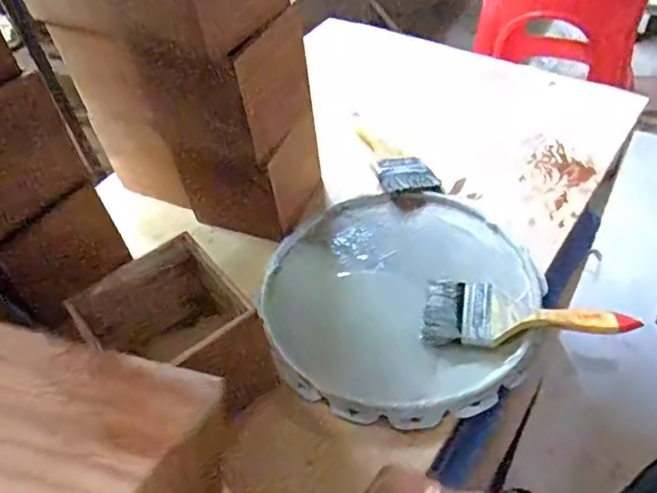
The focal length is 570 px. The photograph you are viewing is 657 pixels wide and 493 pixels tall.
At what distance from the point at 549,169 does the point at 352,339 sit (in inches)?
14.02

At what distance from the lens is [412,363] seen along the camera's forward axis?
560 millimetres

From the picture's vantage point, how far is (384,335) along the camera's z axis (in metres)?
0.58

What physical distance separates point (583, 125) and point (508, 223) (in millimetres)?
215

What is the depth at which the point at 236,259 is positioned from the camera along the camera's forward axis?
69.5 centimetres

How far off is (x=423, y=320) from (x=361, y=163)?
264 millimetres

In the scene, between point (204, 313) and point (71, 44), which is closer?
point (204, 313)

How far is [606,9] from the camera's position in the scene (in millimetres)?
1097

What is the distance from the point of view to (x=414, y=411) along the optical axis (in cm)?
53.6

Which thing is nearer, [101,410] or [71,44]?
[101,410]

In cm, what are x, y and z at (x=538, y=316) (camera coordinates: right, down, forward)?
(20.5, 6.9, 55.8)

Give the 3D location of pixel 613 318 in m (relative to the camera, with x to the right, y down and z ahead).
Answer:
(0.268, 0.068, 0.538)

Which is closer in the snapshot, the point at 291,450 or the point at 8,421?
the point at 8,421

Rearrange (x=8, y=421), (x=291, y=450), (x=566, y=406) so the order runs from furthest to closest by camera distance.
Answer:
(x=566, y=406) → (x=291, y=450) → (x=8, y=421)

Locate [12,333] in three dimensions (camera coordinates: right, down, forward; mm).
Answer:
(-142, 39, 257)

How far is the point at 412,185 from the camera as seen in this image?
0.70 meters

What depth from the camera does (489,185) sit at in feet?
2.37

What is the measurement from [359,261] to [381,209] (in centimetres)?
8.6

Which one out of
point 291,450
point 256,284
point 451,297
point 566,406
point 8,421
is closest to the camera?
point 8,421

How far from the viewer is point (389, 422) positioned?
532 millimetres

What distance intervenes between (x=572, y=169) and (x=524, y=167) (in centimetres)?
5.8

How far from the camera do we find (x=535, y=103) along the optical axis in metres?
0.83

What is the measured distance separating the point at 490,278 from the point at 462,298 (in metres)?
0.05
